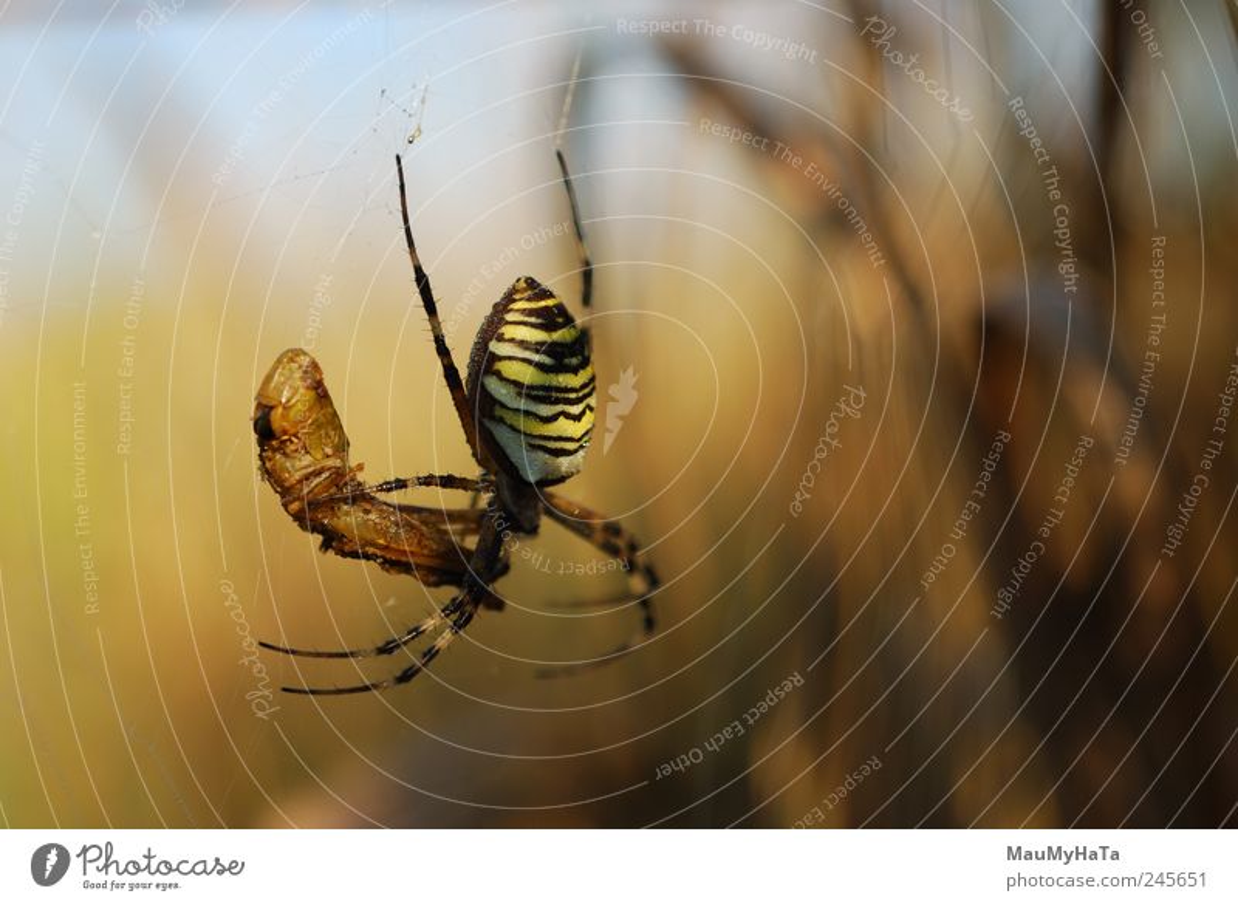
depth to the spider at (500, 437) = 87 millimeters
